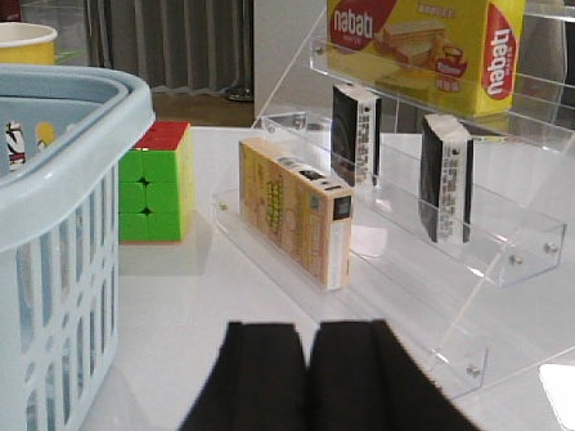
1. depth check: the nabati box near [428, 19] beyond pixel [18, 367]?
yes
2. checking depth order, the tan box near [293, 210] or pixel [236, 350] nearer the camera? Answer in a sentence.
Looking at the tan box near [293, 210] and pixel [236, 350], the camera sits closer to pixel [236, 350].
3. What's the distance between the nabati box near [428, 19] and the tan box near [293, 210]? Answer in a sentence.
A straight line from the nabati box near [428, 19] to the tan box near [293, 210] would be 181 mm long.
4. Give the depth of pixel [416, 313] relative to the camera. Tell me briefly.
Pixel [416, 313] is at a depth of 489 mm.
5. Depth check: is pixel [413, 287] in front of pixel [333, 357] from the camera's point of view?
no
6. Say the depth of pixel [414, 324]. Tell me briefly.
The depth of pixel [414, 324] is 475 mm.
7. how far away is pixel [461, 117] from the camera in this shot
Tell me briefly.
Pixel [461, 117] is at a depth of 469 mm.
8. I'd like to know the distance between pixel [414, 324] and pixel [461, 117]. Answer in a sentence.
Taking depth into account, pixel [414, 324] and pixel [461, 117] are 158 mm apart.
